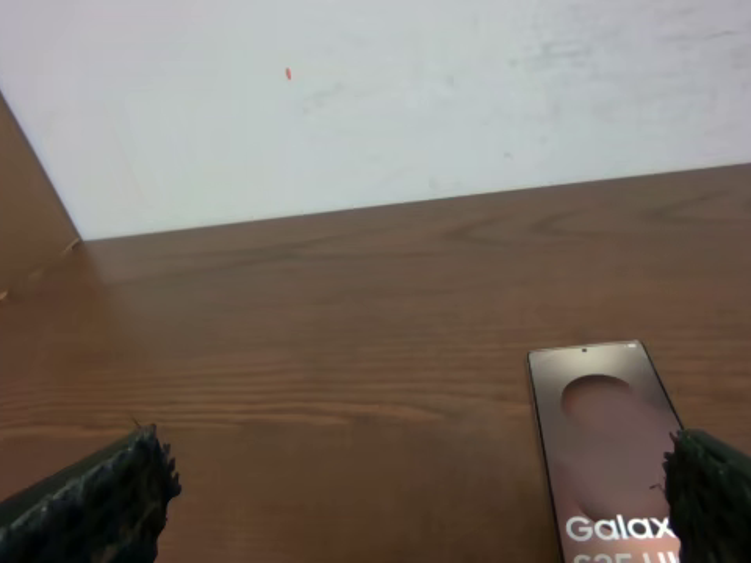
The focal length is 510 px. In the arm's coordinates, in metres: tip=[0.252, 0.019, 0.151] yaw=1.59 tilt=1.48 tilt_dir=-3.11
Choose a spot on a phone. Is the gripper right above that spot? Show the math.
Phone: at (603, 430)
Spot straight below the gripper: below the picture
Error right in the picture ≈ 0.090 m
Error up in the picture ≈ 0.139 m
Picture right, in the arm's axes = (cos(yaw), sin(yaw)) = (cos(1.59), sin(1.59)) = (-0.019, 1.000)
Picture up, in the arm's axes = (-sin(yaw), cos(yaw)) = (-1.000, -0.019)
Move = error right × picture right + error up × picture up = 0.090 × (-0.019, 1.000) + 0.139 × (-1.000, -0.019) = (-0.141, 0.087) m
Target = tip + move = (0.252, 0.019) + (-0.141, 0.087) = (0.111, 0.106) m
Distance to move = √((-0.141)² + 0.087²) = 0.166 m
Lined up (within 0.02 m)? 0.166 ≥ 0.02, so no
